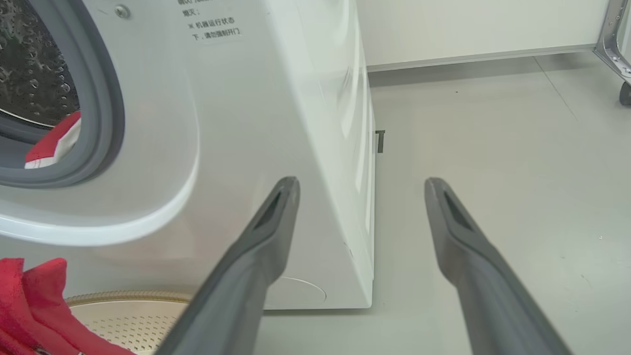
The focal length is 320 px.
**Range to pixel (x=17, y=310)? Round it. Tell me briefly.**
23 centimetres from the camera.

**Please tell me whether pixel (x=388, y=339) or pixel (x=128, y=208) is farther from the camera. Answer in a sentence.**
Pixel (x=388, y=339) is more distant.

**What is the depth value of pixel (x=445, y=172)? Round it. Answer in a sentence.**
Pixel (x=445, y=172) sits about 60 centimetres away.

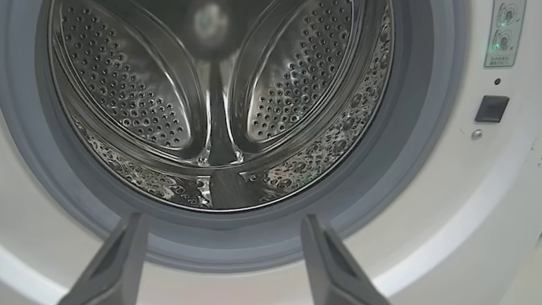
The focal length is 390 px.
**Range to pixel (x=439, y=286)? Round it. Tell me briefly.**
36 centimetres from the camera.

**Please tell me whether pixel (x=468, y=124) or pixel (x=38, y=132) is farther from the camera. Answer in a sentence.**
Pixel (x=468, y=124) is more distant.

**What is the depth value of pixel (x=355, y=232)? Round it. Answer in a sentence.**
Pixel (x=355, y=232) sits about 34 centimetres away.

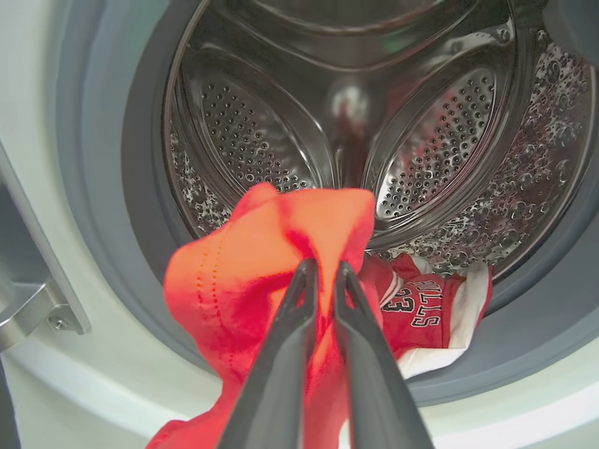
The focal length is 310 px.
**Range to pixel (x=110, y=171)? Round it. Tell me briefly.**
12 centimetres from the camera.

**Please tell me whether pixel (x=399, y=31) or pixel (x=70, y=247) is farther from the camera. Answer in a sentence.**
Pixel (x=399, y=31) is more distant.

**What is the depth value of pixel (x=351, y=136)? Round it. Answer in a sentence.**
Pixel (x=351, y=136) sits about 43 centimetres away.

